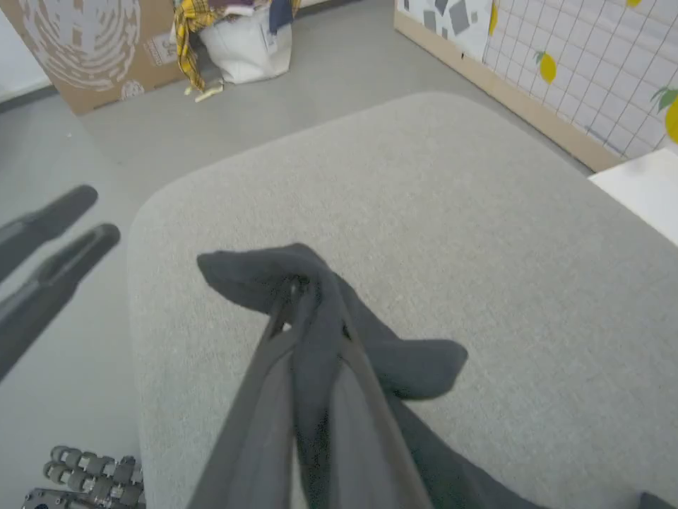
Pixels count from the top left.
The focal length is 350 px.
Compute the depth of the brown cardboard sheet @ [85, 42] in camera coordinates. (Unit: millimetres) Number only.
1165
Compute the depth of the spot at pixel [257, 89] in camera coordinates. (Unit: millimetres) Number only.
1325
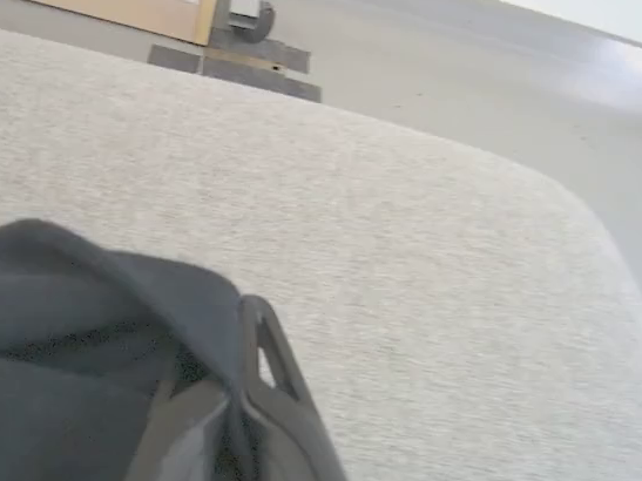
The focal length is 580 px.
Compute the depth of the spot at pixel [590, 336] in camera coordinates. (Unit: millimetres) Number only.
301
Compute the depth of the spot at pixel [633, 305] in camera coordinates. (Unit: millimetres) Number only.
335
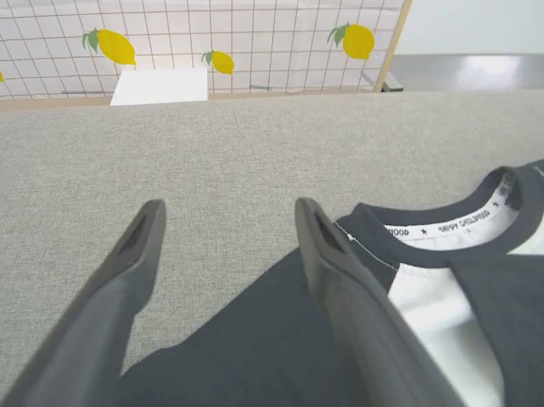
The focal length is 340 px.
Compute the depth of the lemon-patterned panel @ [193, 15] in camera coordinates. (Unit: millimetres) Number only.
716
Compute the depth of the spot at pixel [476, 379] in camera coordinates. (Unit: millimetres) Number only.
184
